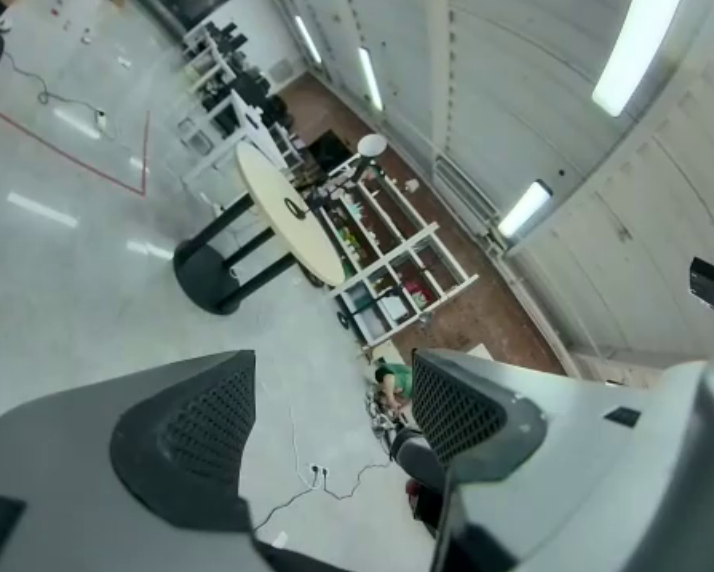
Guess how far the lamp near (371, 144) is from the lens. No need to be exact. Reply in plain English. In camera coordinates, the lamp near (371, 144) has a depth of 111 centimeters.
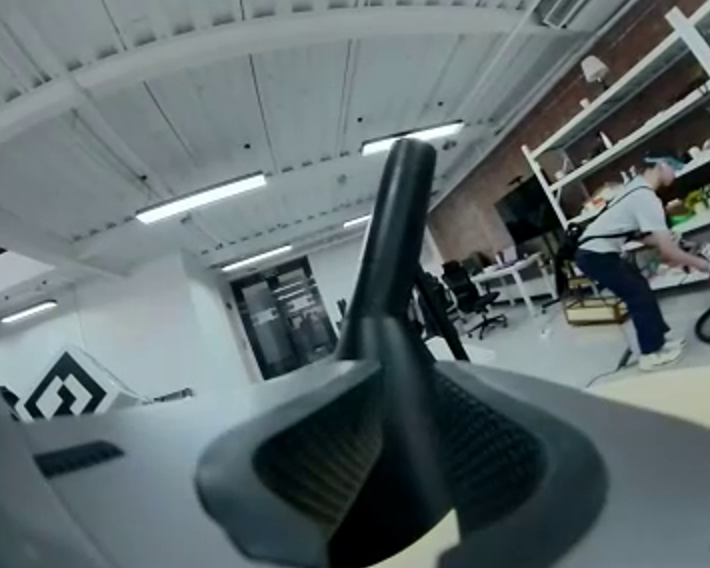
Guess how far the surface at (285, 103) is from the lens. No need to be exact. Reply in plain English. In camera coordinates, the surface at (285, 103) has a depth of 220 centimeters.
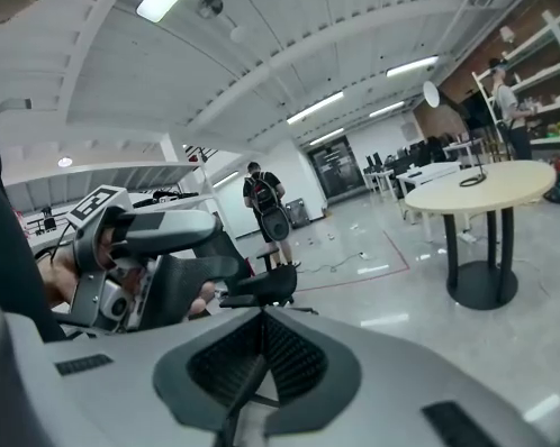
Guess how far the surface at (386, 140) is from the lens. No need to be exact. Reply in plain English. In camera coordinates, the surface at (386, 140) has a depth of 469 centimeters.
